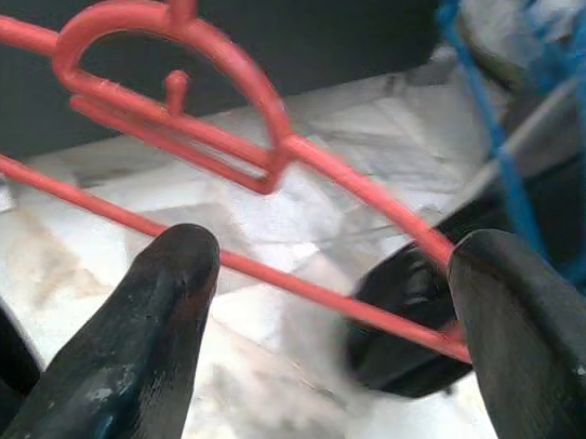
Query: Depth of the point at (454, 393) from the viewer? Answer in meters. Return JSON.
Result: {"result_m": 0.871}
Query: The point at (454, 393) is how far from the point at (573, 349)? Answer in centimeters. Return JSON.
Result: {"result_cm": 92.8}
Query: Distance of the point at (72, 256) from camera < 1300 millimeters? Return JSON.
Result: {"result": true}
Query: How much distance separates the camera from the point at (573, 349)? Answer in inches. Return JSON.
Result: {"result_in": 2.4}
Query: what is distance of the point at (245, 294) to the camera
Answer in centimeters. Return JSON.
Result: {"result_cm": 92.5}
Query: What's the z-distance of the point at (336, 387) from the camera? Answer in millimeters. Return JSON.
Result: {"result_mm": 837}
